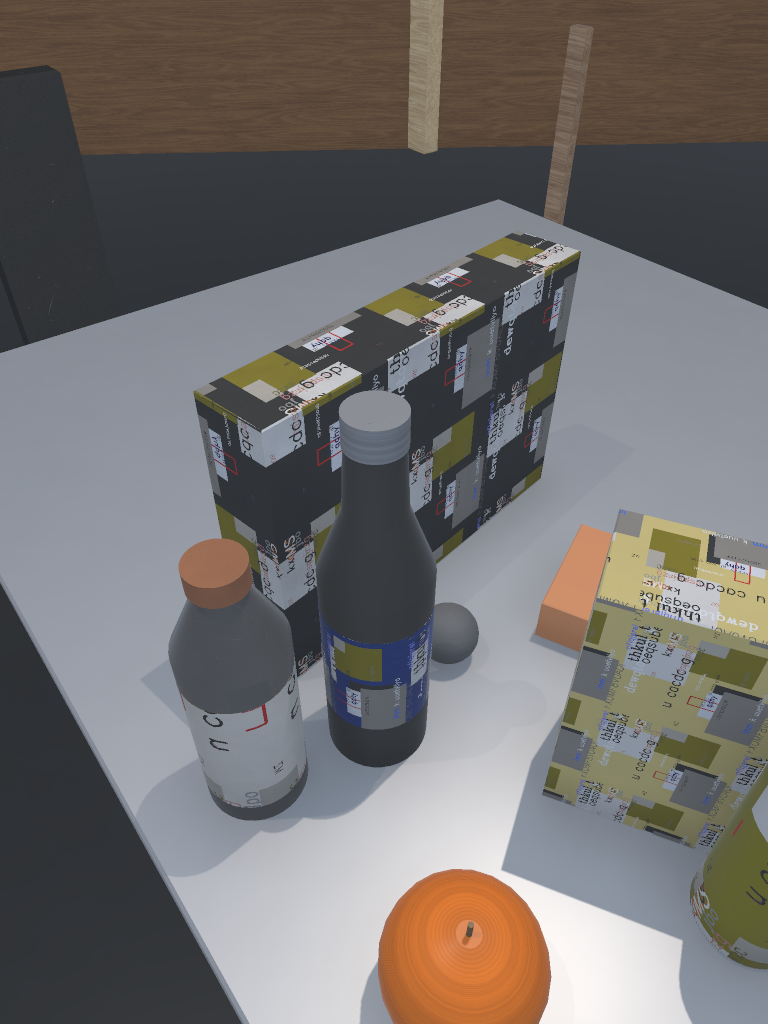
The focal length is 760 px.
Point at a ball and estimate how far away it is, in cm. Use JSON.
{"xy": [453, 633], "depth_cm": 47.7}
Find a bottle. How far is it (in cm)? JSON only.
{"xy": [376, 590], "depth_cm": 35.1}
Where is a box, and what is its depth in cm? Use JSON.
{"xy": [454, 382], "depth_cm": 46.9}
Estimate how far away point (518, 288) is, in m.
0.47
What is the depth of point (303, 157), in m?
3.33
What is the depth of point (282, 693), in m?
0.37
